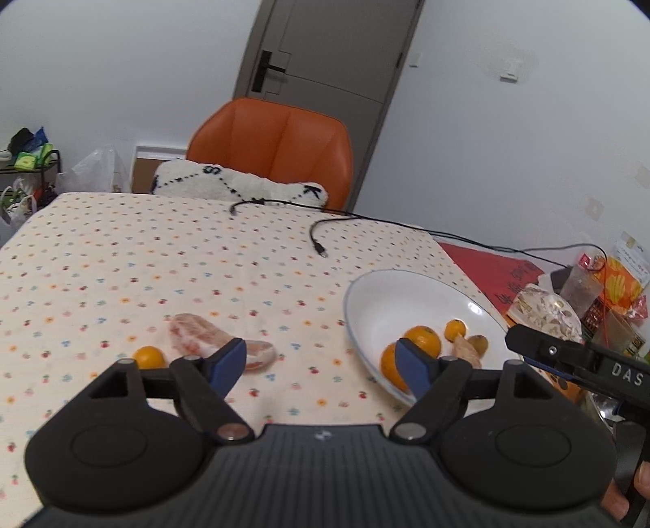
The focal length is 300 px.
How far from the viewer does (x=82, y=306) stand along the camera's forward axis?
0.21 meters

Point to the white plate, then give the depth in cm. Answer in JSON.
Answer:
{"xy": [368, 303], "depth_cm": 30.6}

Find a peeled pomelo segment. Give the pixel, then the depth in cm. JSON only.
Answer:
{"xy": [203, 335], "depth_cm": 21.4}

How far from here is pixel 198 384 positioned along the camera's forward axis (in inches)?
3.12

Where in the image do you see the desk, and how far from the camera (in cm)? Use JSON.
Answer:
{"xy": [122, 260], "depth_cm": 27.9}

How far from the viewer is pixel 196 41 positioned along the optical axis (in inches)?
42.94

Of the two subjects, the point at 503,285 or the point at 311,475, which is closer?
the point at 311,475

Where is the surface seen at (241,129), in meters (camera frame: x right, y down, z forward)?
(-0.234, -0.406, 0.778)

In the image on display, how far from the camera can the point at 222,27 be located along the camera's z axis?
1.09 meters

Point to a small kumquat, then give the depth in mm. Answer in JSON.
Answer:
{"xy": [454, 329], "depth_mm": 309}

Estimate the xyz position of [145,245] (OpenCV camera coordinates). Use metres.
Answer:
(-0.210, -0.031, 0.314)

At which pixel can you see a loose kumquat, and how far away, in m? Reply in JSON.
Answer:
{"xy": [149, 356], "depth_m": 0.181}

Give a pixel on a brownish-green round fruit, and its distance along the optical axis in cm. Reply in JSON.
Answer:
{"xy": [478, 343], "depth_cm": 28.5}

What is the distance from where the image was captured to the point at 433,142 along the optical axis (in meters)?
1.25

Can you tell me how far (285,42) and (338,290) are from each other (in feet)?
4.92

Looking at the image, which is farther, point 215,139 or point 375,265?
point 215,139

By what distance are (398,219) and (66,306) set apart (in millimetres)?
1452

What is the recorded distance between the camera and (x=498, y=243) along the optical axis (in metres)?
0.93

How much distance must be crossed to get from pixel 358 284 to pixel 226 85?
1.48 metres

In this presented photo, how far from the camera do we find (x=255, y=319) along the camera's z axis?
0.891 feet

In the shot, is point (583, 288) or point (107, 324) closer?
point (107, 324)

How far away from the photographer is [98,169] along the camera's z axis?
1.09 metres

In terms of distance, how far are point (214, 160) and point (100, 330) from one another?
685 millimetres
